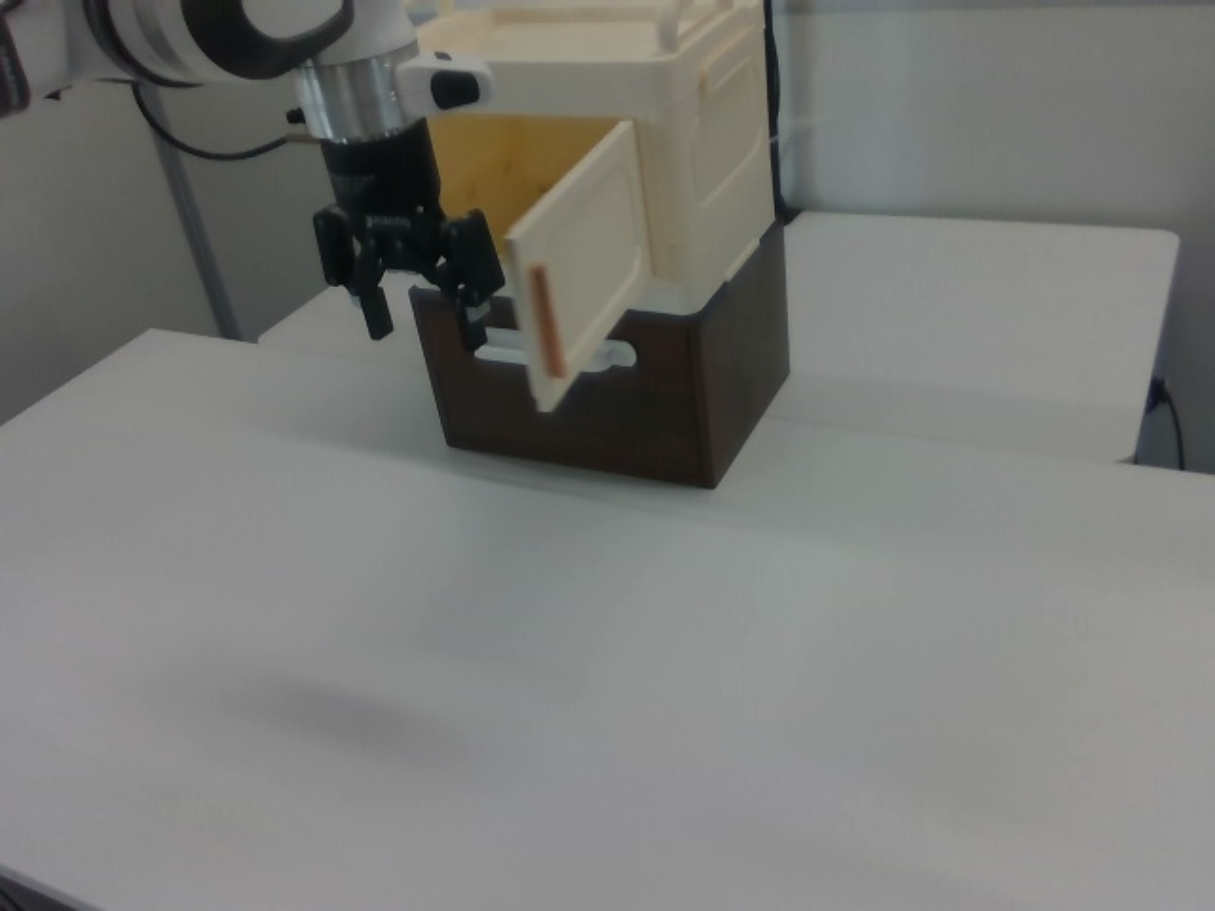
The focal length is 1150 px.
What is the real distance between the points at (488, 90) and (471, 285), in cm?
13.3
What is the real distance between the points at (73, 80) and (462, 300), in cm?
28.1
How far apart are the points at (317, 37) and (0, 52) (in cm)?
17.7
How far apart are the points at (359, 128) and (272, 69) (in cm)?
8.4
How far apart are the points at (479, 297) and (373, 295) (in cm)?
11.4
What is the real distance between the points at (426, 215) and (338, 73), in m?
0.112
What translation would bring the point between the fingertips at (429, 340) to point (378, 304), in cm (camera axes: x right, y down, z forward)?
-4.1, -2.9, 1.0
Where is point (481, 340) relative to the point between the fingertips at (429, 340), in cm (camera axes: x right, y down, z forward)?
4.3, 0.3, -3.5
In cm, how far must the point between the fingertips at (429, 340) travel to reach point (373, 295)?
5.7
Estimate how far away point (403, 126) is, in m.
0.786
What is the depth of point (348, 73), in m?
0.740
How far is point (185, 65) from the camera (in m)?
0.678
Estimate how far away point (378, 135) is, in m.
0.776
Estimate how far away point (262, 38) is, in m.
0.661
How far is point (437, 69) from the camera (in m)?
0.763
